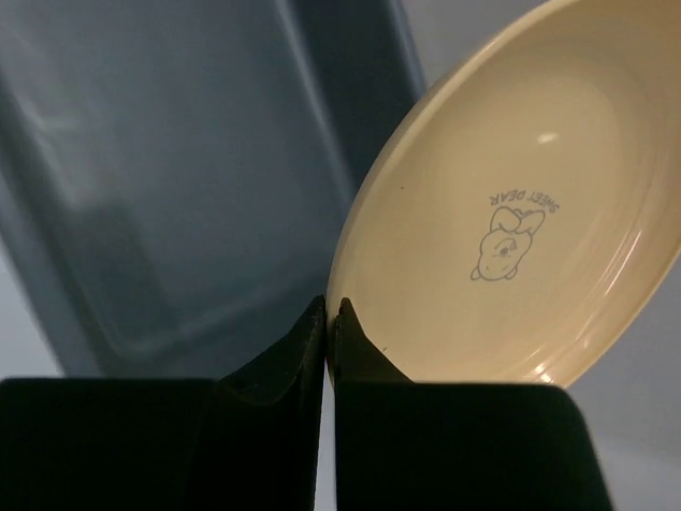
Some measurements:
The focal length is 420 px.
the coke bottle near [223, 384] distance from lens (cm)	Can't see any coke bottle
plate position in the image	[500, 213]
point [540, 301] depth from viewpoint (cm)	21
